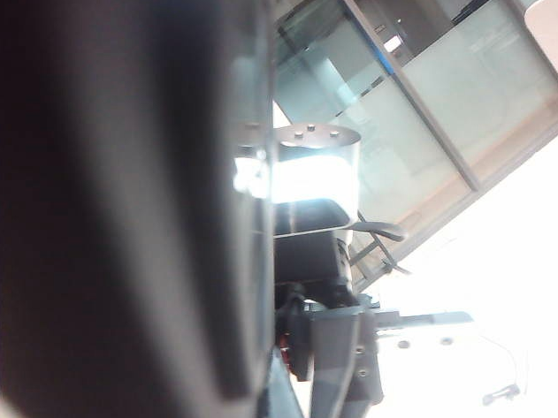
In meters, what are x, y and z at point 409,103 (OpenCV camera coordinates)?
(0.945, -0.760, 2.893)

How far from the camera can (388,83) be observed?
2.887 m

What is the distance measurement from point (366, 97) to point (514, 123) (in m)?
1.076

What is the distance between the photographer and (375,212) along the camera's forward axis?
295.5cm

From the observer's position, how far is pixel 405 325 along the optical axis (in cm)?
20.3

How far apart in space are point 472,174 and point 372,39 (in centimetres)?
119.8

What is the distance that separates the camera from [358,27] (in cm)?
286.5

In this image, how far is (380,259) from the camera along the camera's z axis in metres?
2.833

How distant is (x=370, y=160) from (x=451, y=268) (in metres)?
0.963

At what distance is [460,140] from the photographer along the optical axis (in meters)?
2.892

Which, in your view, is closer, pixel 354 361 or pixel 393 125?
pixel 354 361

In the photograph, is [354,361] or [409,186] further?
[409,186]

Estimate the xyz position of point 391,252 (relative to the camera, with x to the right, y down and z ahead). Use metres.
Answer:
(0.810, 0.312, 2.890)

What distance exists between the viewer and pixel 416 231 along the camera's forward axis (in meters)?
2.941

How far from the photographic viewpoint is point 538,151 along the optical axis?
280.2cm

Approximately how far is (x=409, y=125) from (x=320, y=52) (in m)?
0.835

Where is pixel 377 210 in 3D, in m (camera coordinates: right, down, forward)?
(0.724, 0.013, 2.954)

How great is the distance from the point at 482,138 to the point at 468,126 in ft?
0.434

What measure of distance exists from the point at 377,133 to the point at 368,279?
1.053 m

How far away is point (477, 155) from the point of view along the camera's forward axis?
289.5cm
